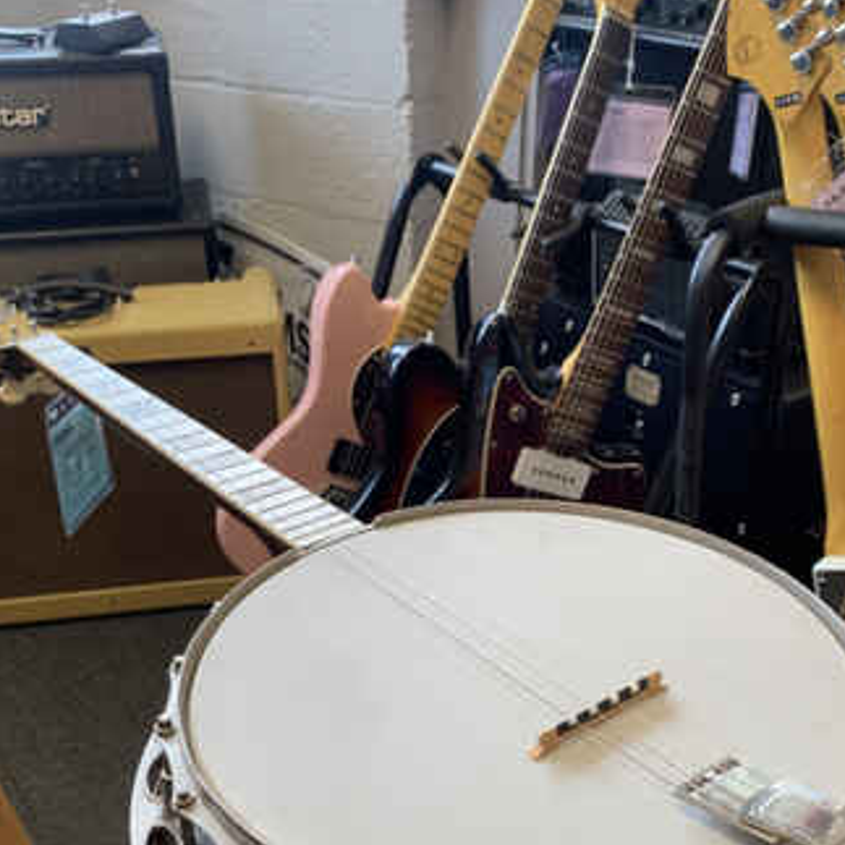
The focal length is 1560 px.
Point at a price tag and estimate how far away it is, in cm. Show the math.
Location: (77, 459)
Edge pixels: (69, 396), (77, 529)
Size in pixels = √((77 - 69)² + (529 - 396)²) = 133 px
Actual size ≈ 10.8 cm
Distance from the camera = focal length × actual size / size in pixels = 1560 × 10.8 / 133 = 126.7 cm
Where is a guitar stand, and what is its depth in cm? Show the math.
Location: (725, 317)
Edge pixels: (652, 508), (780, 194)
Size in pixels = √((780 - 652)² + (508 - 194)²) = 339 px
Actual size ≈ 27.3 cm
Distance from the camera = focal length × actual size / size in pixels = 1560 × 27.3 / 339 = 125.6 cm
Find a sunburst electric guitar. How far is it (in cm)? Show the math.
Location: (600, 357)
Edge pixels: (527, 493), (725, 6)
Size in pixels = √((725 - 527)² + (493 - 6)²) = 526 px
Actual size ≈ 48.8 cm
Distance from the camera = focal length × actual size / size in pixels = 1560 × 48.8 / 526 = 144.7 cm
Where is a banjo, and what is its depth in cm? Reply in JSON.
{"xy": [527, 791], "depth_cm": 81.9}
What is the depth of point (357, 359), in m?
1.674
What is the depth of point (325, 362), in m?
1.647
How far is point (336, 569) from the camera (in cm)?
96.5
